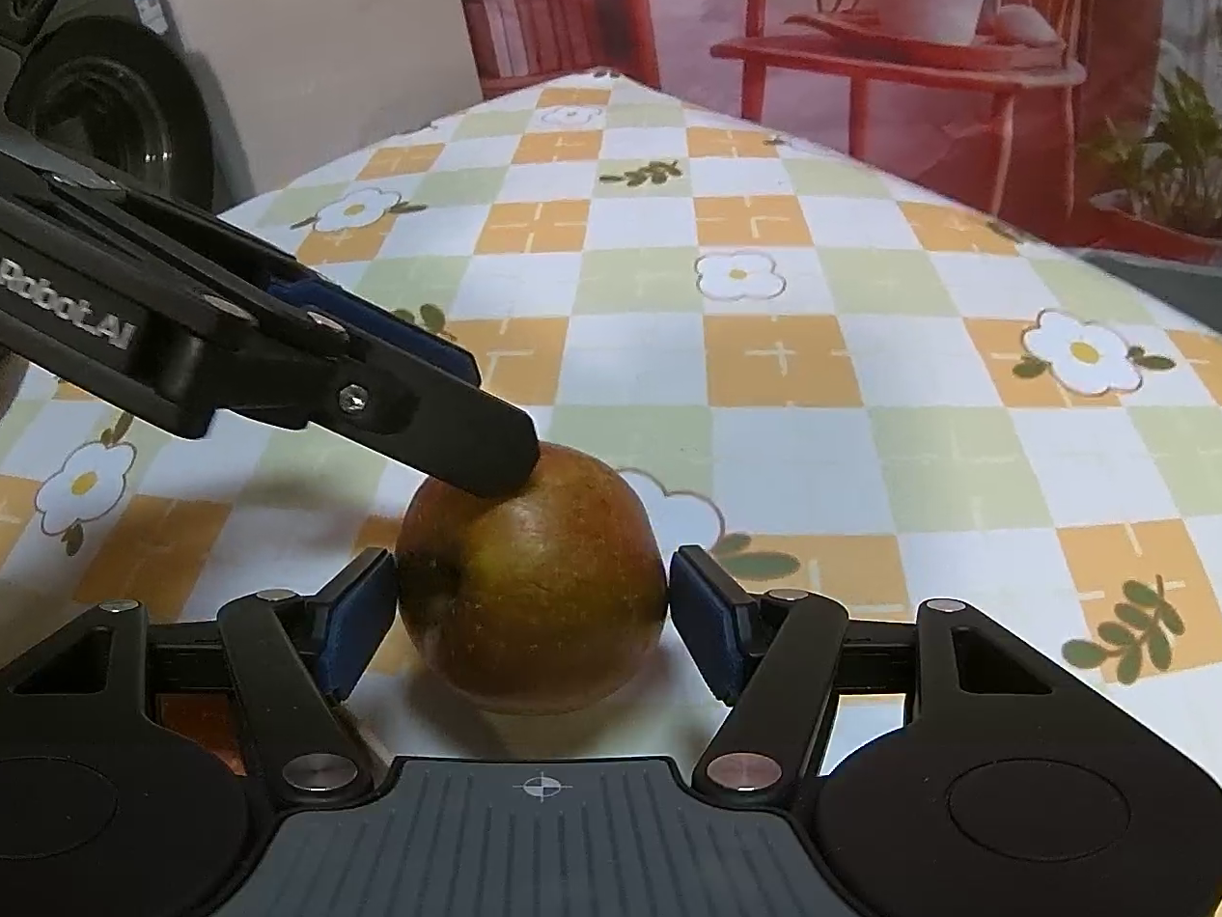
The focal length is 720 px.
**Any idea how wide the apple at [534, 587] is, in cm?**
5.2 cm.

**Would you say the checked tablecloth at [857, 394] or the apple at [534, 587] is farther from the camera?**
The checked tablecloth.

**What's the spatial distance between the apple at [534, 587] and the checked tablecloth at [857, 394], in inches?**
6.5 in.

